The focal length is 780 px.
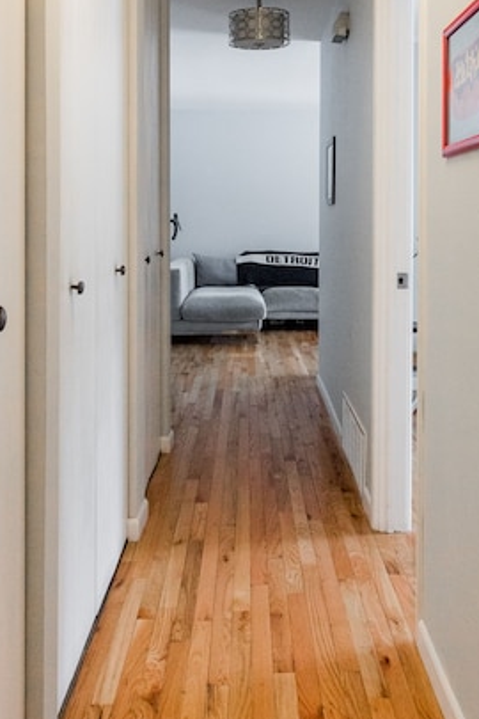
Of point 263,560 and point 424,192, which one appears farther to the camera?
point 263,560

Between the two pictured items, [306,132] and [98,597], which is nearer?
[98,597]

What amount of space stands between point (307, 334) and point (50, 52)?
645cm

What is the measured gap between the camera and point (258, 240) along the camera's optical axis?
8.67 metres

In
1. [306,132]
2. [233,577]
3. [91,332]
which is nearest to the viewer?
[91,332]

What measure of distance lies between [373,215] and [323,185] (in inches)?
76.5

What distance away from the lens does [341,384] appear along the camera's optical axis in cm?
414

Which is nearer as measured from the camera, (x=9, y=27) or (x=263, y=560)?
(x=9, y=27)

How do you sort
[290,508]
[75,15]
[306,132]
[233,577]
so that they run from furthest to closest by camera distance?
[306,132], [290,508], [233,577], [75,15]

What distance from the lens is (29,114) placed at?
1509 mm

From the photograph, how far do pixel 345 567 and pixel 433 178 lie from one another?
1406 mm

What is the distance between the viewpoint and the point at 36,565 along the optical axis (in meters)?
1.65

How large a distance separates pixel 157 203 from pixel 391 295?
1.29m

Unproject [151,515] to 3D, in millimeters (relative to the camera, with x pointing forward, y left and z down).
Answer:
(3230, 344, 589)

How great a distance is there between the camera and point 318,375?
18.0 feet

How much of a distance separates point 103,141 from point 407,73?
122cm

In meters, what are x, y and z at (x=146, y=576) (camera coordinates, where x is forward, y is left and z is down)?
(2.71, 0.30, 0.68)

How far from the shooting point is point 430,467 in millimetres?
2084

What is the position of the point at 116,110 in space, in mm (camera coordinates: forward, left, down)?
(2521, 412, -834)

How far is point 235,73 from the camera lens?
677 centimetres

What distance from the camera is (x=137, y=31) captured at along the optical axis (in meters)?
2.73

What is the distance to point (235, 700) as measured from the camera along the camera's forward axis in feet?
6.71

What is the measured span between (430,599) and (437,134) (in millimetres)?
1195
